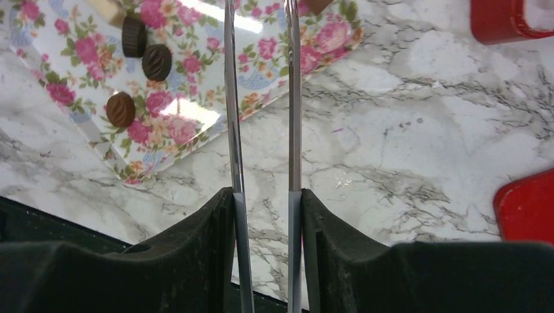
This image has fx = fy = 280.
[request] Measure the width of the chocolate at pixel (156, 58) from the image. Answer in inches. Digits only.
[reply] 1.0
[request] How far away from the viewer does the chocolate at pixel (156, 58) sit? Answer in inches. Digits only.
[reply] 10.4
